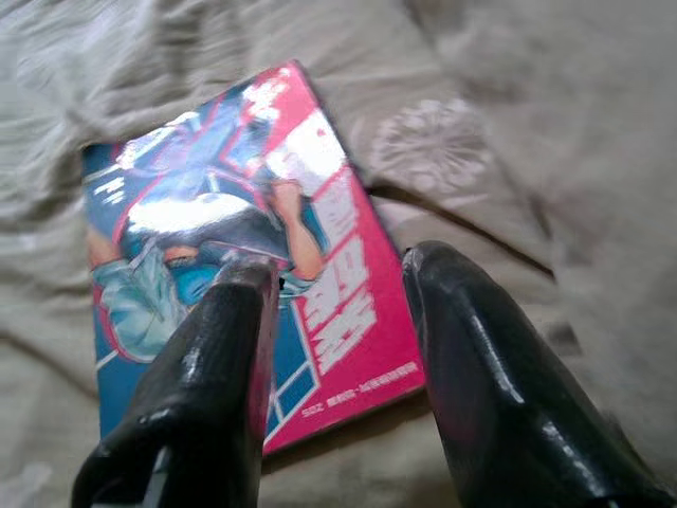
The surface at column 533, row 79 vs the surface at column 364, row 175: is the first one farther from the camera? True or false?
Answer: False.
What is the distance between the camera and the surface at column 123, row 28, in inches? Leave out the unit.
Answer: 14.3
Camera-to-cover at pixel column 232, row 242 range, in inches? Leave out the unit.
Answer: 8.1
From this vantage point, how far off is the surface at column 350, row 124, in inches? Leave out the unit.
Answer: 8.8
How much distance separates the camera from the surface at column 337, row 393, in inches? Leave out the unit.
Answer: 6.1
